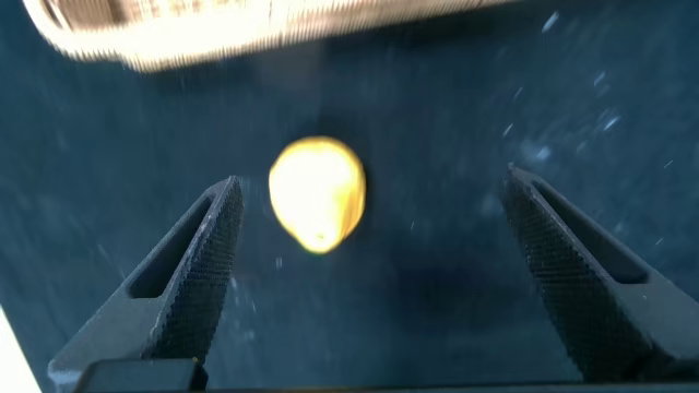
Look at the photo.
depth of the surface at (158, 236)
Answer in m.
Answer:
around 0.292 metres
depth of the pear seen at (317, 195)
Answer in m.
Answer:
around 0.210 metres
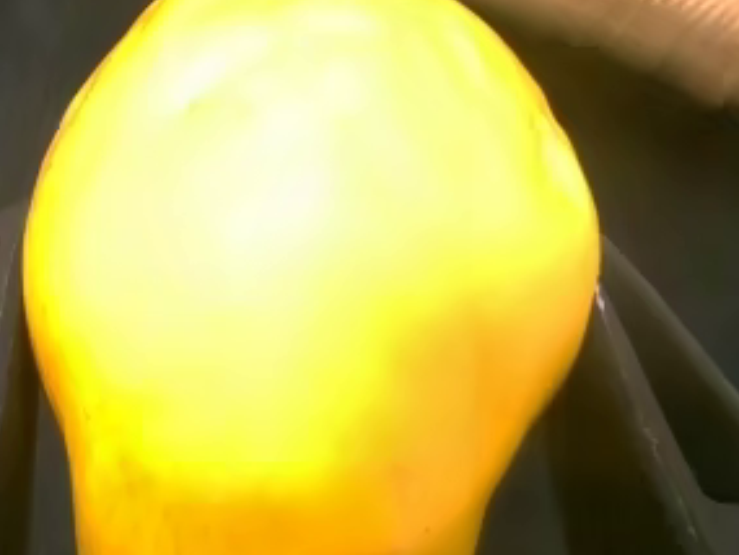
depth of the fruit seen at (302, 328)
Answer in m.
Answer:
around 0.073 metres
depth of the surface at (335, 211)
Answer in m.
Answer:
around 0.077 metres
